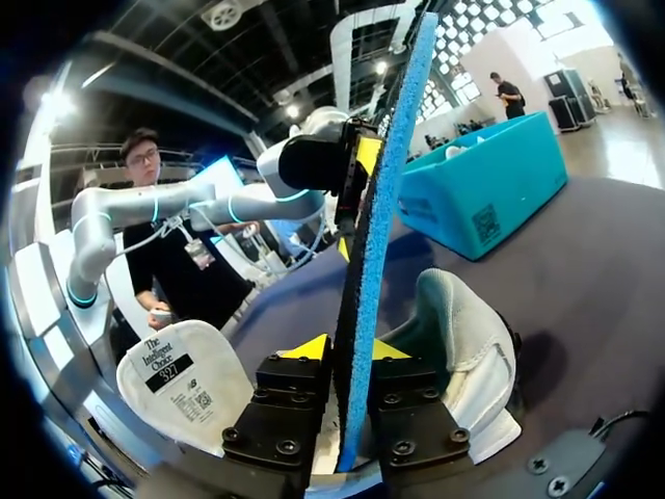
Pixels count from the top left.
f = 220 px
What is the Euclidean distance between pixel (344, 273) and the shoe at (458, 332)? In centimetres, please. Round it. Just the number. 46
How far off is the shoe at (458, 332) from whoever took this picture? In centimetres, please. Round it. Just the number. 8
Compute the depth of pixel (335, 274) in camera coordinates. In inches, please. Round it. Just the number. 22
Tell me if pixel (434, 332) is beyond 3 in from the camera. Yes.
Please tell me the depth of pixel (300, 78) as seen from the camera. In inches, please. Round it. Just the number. 183
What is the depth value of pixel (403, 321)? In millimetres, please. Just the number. 259
